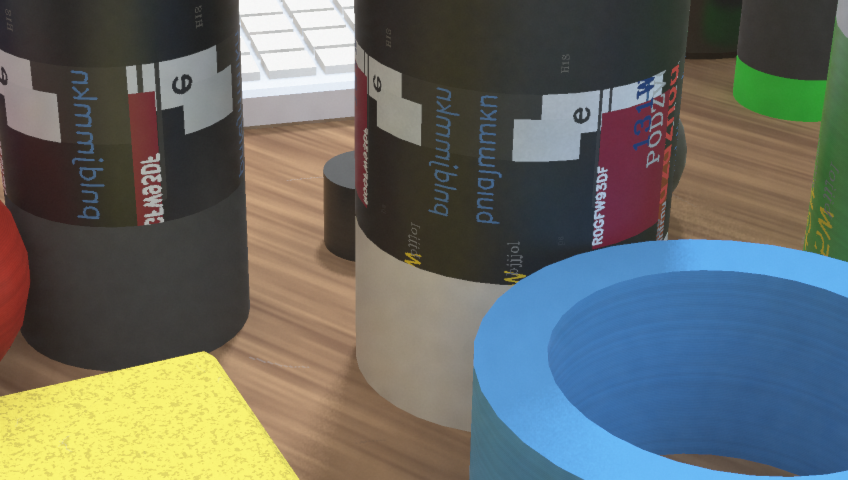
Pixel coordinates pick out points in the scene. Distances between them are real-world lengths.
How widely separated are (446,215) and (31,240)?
0.106 metres

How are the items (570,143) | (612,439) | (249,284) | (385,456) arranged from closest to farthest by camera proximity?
(612,439) < (570,143) < (385,456) < (249,284)

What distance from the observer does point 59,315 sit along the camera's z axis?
0.395 meters

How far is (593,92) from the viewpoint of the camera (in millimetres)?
340

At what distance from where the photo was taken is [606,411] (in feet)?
1.176

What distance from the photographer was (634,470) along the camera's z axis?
0.283 m

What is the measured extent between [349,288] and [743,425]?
0.397 feet

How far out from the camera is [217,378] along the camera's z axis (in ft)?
1.134

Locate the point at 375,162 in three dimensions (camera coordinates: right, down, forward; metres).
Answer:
(-0.011, -0.018, 0.365)

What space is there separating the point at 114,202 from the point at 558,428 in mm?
135

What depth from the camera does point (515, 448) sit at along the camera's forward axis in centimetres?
29.3

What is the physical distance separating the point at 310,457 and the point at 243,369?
42 mm

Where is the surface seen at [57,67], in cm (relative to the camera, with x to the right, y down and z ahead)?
(-8.2, -3.9, 36.3)

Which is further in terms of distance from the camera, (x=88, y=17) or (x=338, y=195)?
(x=338, y=195)

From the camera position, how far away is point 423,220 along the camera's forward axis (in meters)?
0.358

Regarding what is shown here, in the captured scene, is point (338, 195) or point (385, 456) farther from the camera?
point (338, 195)

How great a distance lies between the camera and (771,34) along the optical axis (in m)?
0.538

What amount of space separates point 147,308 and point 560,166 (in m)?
0.112

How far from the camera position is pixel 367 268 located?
38.2 cm

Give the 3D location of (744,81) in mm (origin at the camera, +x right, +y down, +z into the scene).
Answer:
(110, -54, 555)

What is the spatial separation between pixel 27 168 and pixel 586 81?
0.443 ft

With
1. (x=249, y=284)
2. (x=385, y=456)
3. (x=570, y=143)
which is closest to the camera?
(x=570, y=143)

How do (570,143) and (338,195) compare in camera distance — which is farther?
(338,195)
